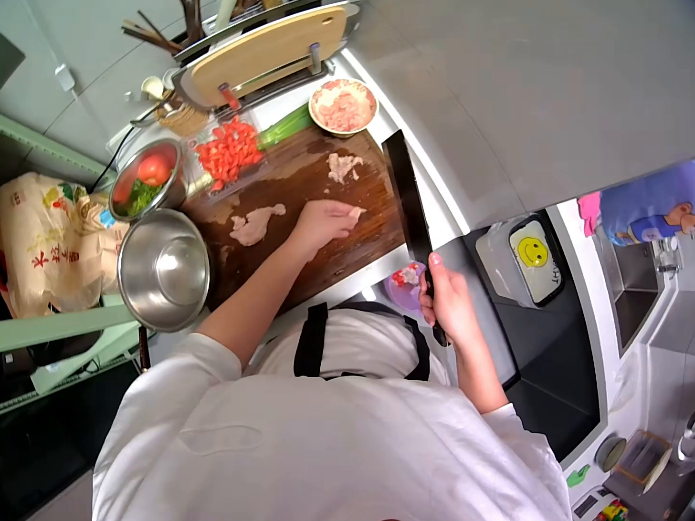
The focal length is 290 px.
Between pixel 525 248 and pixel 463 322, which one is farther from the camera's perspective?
pixel 525 248

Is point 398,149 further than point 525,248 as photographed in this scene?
No

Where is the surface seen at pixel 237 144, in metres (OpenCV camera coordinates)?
(-0.210, -0.224, 0.507)

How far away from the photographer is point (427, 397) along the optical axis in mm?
238

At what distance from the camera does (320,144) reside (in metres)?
0.533

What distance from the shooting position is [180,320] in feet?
1.400

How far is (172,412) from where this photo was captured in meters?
0.196

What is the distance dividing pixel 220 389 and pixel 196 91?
44.5cm

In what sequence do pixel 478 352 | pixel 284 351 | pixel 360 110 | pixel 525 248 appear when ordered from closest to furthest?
pixel 478 352 < pixel 284 351 < pixel 360 110 < pixel 525 248

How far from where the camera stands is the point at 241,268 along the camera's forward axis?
51.6 centimetres

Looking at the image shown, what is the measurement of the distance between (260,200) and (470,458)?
504 millimetres

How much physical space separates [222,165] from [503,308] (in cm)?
123.8

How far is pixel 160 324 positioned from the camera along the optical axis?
42.9 cm

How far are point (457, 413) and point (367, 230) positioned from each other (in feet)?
1.193

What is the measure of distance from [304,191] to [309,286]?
0.173 metres

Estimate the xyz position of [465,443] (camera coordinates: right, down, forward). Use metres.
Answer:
(0.100, 0.152, 0.195)

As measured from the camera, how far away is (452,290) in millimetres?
348

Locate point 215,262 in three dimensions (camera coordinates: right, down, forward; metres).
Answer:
(-0.243, 0.003, 0.506)

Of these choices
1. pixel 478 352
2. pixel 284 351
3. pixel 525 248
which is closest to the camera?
pixel 478 352

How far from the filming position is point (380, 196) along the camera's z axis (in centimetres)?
53.5

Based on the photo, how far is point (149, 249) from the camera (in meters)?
0.445

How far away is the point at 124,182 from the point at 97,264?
175 millimetres
